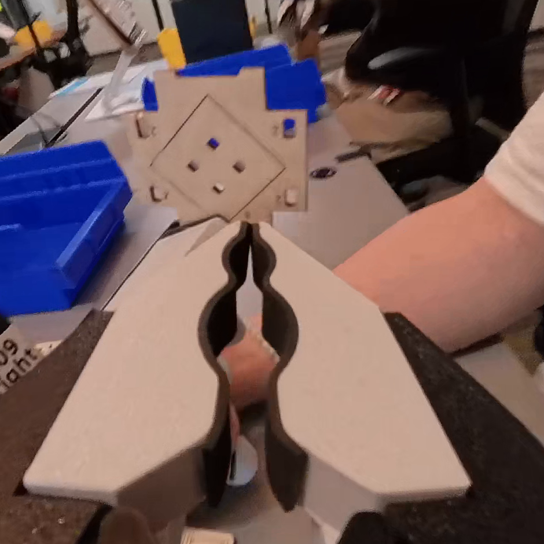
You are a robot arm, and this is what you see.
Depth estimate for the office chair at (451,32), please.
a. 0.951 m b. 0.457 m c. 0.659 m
a.
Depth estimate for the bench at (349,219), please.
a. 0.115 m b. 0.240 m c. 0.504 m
c.
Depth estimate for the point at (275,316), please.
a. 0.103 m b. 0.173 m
a.
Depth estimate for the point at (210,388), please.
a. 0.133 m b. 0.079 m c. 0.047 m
b.
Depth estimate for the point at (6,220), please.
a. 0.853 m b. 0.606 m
b.
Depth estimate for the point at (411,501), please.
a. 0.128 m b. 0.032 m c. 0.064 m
c.
